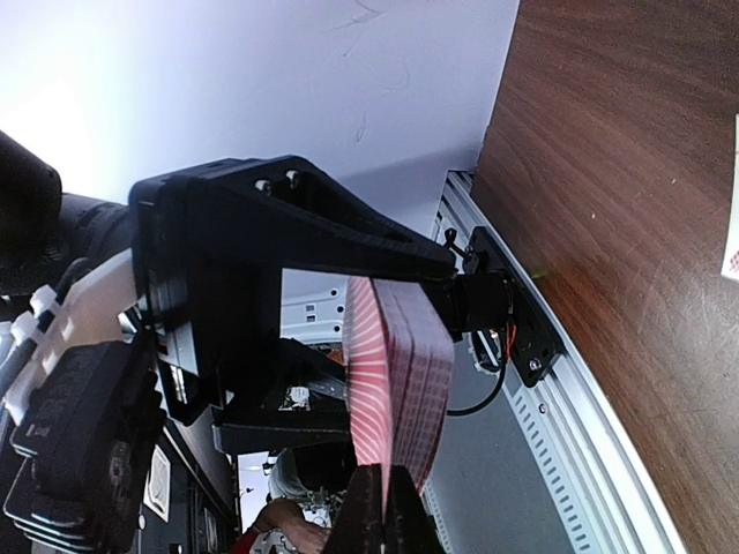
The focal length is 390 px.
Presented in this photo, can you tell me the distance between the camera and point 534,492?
0.356 meters

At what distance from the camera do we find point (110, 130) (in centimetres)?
40.8

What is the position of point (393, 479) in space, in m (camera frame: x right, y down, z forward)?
(0.004, 0.048, 0.083)

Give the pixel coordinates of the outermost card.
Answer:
(372, 381)

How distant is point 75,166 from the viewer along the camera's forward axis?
426 millimetres

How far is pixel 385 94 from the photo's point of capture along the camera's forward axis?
0.456m

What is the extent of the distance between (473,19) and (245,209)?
0.444m

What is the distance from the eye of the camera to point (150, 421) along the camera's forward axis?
9.0 cm

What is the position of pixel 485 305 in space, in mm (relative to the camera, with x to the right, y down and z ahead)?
(112, 32, 388)

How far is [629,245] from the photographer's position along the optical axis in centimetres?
25.3

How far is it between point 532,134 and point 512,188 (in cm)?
6.8

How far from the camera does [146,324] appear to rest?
122mm

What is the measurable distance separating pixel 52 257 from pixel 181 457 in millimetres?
4841

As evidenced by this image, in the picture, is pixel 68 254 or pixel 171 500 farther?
pixel 171 500

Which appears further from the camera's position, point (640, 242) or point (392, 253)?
point (640, 242)

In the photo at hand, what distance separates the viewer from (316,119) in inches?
18.31

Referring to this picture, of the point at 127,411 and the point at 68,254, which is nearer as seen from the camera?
the point at 127,411

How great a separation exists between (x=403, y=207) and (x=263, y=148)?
22.4 cm
